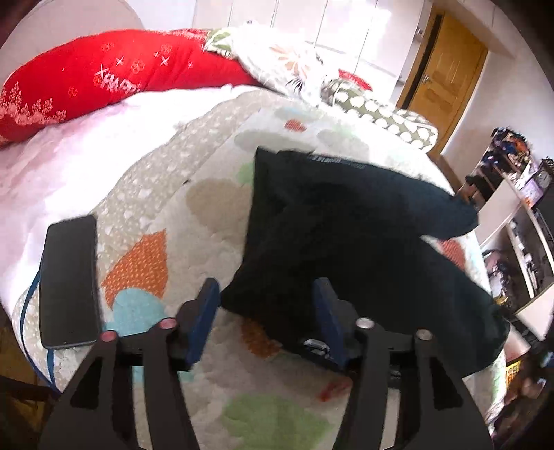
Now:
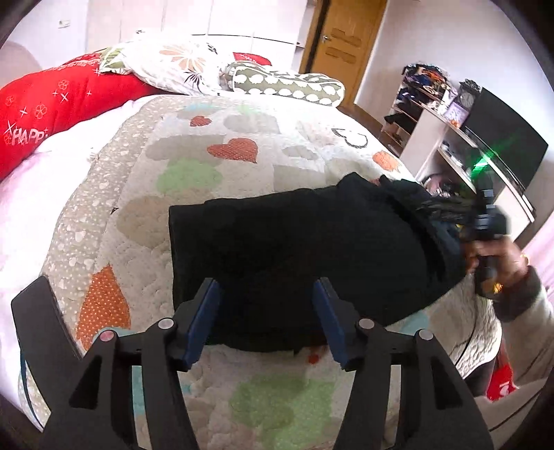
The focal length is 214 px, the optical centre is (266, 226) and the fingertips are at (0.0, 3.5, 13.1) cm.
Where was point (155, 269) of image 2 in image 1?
[209, 253]
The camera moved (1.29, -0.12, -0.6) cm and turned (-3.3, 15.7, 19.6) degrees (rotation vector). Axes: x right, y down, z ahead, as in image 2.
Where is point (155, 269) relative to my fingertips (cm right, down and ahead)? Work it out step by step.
Match in image 1: (209, 253)
Lens distortion: too large to triangulate
Depth by eye ≈ 19.4 cm
Right of the camera ≈ -11.3 cm
Down from the camera ≈ 4.4 cm
From the fingertips = (right, down, depth) - fingertips = (-11.3, 4.4, 19.4) - (0.0, 3.5, 13.1) = (-11.3, 0.9, 6.3) cm
Between the fingers? no
